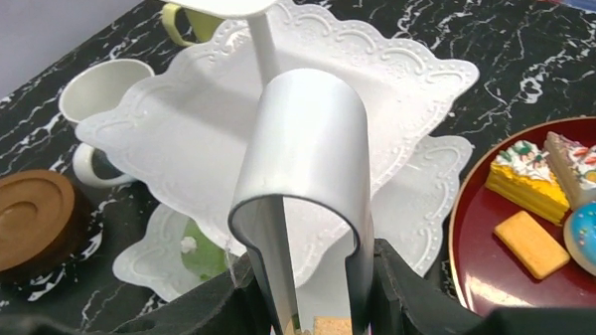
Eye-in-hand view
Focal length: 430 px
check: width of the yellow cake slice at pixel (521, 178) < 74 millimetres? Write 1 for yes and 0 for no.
1
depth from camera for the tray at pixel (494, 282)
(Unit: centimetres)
The depth is 34.8 centimetres.
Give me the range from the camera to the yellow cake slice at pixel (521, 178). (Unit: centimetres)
Somewhere near 36.6 centimetres.
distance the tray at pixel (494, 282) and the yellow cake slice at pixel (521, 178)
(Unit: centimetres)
Somewhere around 9.2 centimetres.
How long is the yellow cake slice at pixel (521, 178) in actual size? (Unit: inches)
About 2.5 inches.
